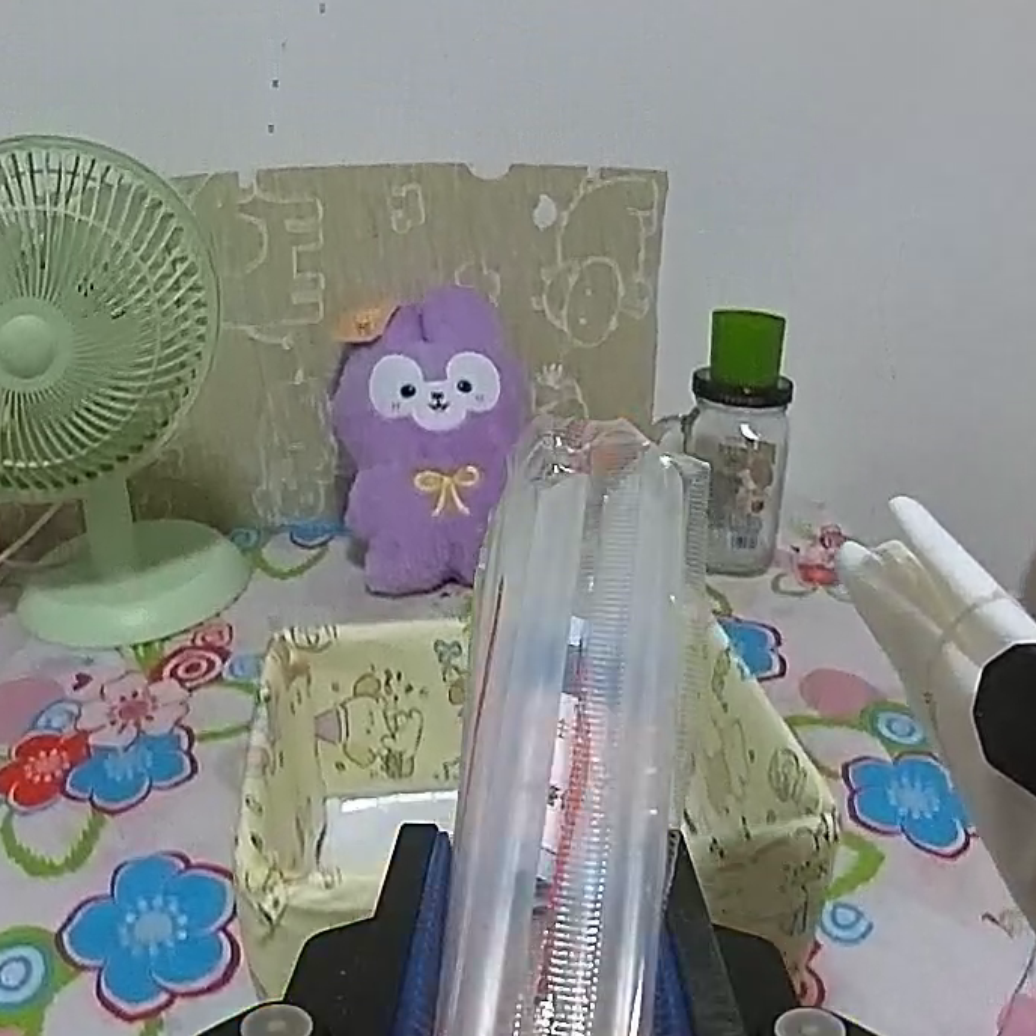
Q1. Horizontal direction for moving the green desk fan to the yellow cartoon-print fabric box at pixel x=357, y=713? (left/right)
A1. right

Q2. Does the purple plush come in wider than 200 mm?
A2. no

Q3. What depth direction, closer to the camera or farther from it, takes the purple plush to the yellow cartoon-print fabric box at pixel x=357, y=713?
A3. closer

Q4. In image coordinates, must the yellow cartoon-print fabric box at pixel x=357, y=713 move up or down to reach the purple plush?
A4. up

Q5. Seen in the photo, is the green desk fan positioned left or right of the purple plush?
A5. left

Q6. Seen from the camera, does the purple plush appear farther or closer than the green desk fan?
A6. farther

Q7. If the robot picked up the yellow cartoon-print fabric box at pixel x=357, y=713, which way would it have to carry it in the image to reach the green desk fan, down or up?
A7. up

